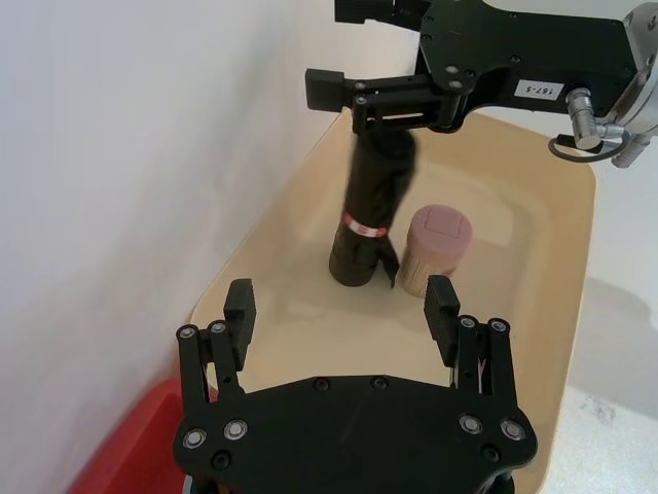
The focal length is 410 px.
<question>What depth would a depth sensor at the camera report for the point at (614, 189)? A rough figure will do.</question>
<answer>Approx. 49 centimetres.</answer>
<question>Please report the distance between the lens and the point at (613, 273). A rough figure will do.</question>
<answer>Approx. 41 centimetres.</answer>
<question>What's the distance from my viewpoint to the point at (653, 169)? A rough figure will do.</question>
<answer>Approx. 51 centimetres.</answer>
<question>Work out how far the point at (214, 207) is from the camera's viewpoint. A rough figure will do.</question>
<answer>Approx. 29 centimetres.</answer>
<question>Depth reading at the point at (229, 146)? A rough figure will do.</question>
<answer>Approx. 29 centimetres.</answer>
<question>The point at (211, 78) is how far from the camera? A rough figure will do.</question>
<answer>Approx. 24 centimetres.</answer>
